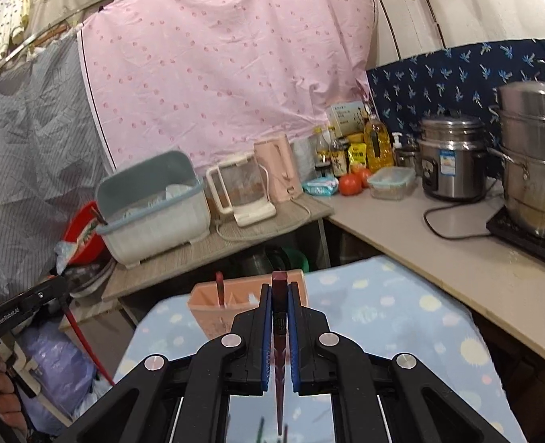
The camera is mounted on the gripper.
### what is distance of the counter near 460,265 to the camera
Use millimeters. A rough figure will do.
408mm.

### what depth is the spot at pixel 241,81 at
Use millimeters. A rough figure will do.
932mm.

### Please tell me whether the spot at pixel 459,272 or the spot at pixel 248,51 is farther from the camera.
The spot at pixel 248,51.

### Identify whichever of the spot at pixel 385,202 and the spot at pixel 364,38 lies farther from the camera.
The spot at pixel 364,38.

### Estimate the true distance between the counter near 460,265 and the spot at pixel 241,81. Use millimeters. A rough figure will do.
1008mm.

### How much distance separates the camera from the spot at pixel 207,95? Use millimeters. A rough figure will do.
906mm.

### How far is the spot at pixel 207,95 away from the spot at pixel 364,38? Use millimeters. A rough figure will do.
847mm.

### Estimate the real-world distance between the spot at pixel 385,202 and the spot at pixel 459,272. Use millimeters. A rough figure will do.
424mm.

